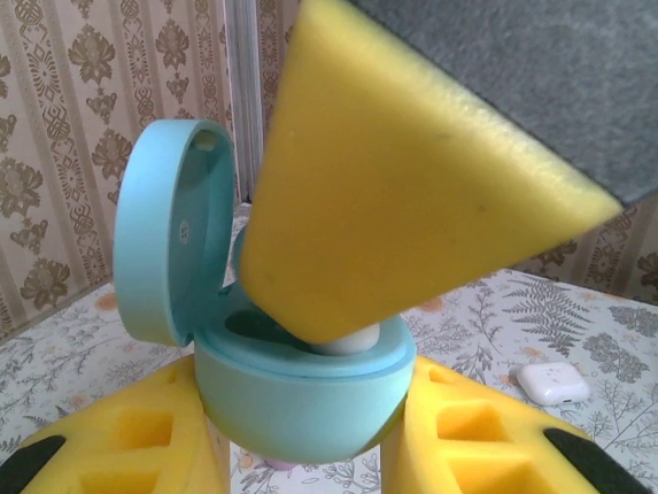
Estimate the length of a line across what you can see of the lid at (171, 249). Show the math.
Real span ≈ 3.5 cm
Endpoints: (163, 343), (183, 121)
Span in pixels = √((183 − 163)² + (343 − 121)²) = 223 px
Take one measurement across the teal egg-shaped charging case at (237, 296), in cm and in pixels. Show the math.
Real span ≈ 5.5 cm
Endpoints: (124, 174), (374, 443)
Span in pixels = √((374 − 124)² + (443 − 174)²) = 367 px
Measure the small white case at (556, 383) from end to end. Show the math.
Real span ≈ 5.9 cm
Endpoints: (521, 386), (585, 381)
Span in pixels = √((585 − 521)² + (386 − 381)²) = 64 px
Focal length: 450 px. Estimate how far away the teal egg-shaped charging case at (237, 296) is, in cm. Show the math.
Distance from the camera = focal length × real span / span in pixels = 450 × 5.5 / 367 = 6.7 cm
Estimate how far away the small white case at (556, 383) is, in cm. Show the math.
Distance from the camera = focal length × real span / span in pixels = 450 × 5.9 / 64 = 41.5 cm
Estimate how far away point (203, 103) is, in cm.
77.3
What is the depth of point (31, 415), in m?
0.426
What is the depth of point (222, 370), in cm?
6.7
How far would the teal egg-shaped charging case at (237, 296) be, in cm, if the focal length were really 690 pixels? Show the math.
Distance from the camera = focal length × real span / span in pixels = 690 × 5.5 / 367 = 10.3 cm
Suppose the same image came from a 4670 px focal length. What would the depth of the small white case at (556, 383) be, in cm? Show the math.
Distance from the camera = focal length × real span / span in pixels = 4670 × 5.9 / 64 = 430.5 cm
